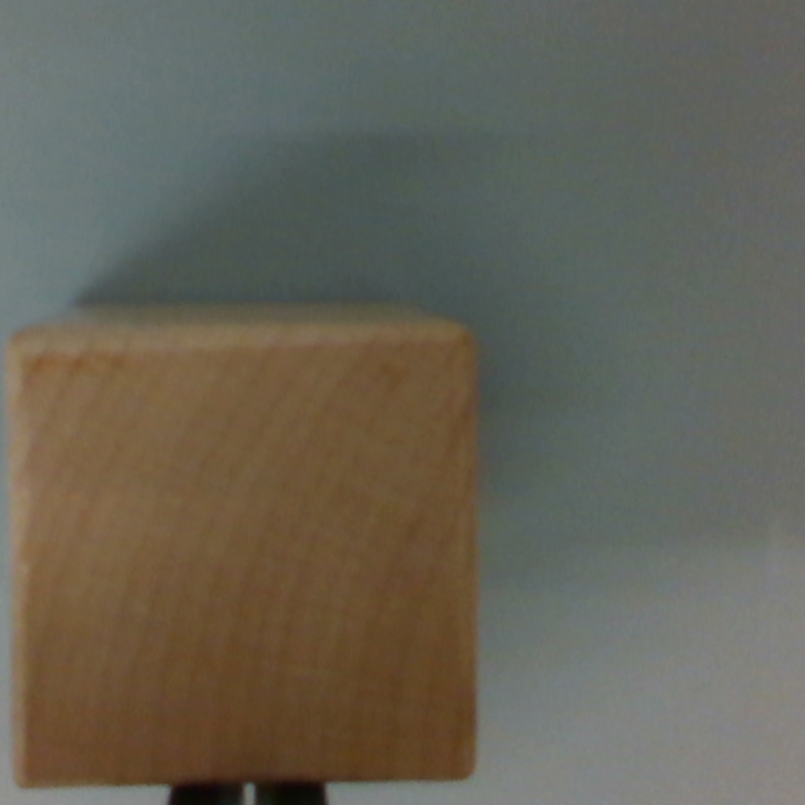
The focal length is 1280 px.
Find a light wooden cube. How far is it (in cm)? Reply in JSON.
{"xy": [241, 481], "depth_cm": 11.3}
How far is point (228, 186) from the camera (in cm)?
15.8
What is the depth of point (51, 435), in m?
0.113
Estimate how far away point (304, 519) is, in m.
0.114
